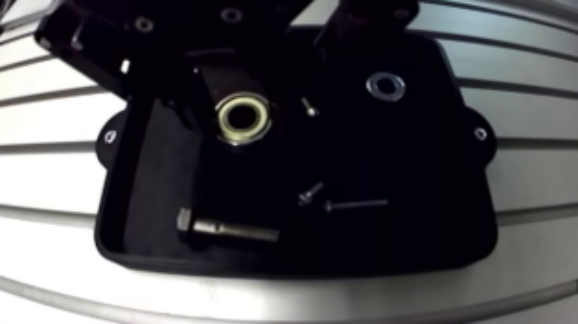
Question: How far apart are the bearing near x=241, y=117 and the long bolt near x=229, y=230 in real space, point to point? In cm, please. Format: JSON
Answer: {"result_cm": 6.6}

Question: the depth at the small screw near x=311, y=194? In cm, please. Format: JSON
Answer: {"result_cm": 15.8}

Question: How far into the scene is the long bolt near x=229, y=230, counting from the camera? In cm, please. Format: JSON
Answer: {"result_cm": 14.5}

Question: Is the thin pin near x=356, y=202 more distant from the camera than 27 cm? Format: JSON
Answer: {"result": false}

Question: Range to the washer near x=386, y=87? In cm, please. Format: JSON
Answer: {"result_cm": 19.6}

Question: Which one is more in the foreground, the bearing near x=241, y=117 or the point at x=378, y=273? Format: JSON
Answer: {"result": "point at x=378, y=273"}

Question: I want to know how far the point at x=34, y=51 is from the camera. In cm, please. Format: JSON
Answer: {"result_cm": 23.9}

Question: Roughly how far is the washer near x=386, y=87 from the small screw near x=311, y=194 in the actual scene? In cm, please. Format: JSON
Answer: {"result_cm": 8.6}

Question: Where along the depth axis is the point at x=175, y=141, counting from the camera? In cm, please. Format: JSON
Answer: {"result_cm": 18.0}

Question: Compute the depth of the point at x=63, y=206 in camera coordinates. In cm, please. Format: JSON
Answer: {"result_cm": 16.4}

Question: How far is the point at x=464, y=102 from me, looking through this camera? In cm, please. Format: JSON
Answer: {"result_cm": 18.2}

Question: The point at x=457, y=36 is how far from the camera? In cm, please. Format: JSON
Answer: {"result_cm": 23.5}

